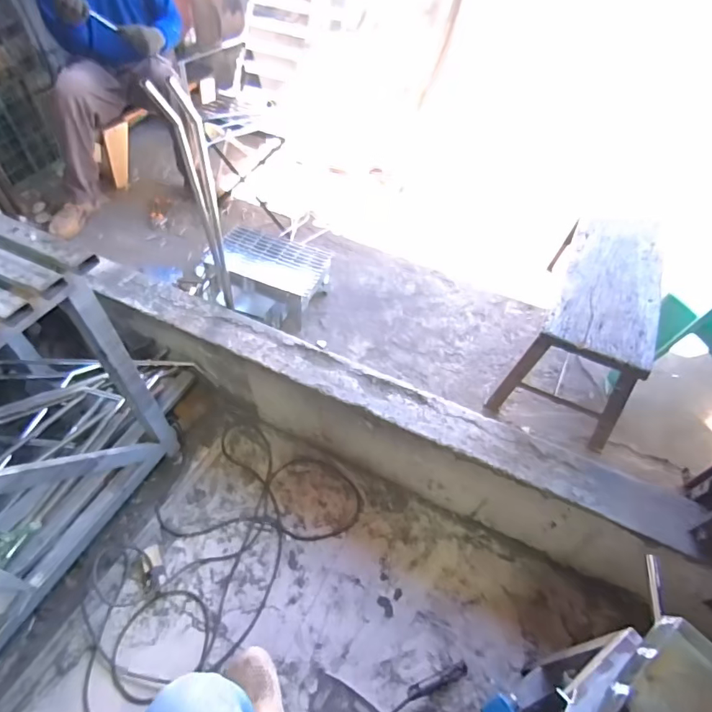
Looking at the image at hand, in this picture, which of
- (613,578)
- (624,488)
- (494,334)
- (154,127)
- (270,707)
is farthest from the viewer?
(154,127)

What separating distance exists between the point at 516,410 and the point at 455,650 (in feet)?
2.264

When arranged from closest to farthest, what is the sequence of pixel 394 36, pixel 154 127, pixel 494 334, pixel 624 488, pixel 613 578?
pixel 624 488
pixel 613 578
pixel 494 334
pixel 394 36
pixel 154 127

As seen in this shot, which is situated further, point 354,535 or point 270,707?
point 354,535

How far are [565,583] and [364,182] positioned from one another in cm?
176.4

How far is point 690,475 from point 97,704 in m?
1.647

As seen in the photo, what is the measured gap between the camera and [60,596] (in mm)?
1264

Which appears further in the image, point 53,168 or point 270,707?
point 53,168

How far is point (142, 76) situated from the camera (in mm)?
1736

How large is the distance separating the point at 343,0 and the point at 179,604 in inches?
88.99

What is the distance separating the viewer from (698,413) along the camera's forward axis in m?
1.483

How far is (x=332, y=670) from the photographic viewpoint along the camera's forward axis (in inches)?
47.06

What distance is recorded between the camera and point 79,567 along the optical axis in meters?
1.302

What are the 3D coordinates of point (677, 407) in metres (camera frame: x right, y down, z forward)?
(1.065, 0.171, 1.506)

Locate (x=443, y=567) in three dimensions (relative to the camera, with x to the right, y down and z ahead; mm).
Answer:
(258, 622, 1347)

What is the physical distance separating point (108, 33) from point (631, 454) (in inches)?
89.26

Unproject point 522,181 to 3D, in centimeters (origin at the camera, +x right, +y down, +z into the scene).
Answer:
(87.8, -92.1, 240.8)

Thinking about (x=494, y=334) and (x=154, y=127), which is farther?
(x=154, y=127)

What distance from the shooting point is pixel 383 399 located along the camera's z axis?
1283 mm

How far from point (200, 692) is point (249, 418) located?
1.193 metres

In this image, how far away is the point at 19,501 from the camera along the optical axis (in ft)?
4.350

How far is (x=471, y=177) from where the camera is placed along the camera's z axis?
2.152 metres

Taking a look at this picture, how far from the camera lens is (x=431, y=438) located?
3.968 feet
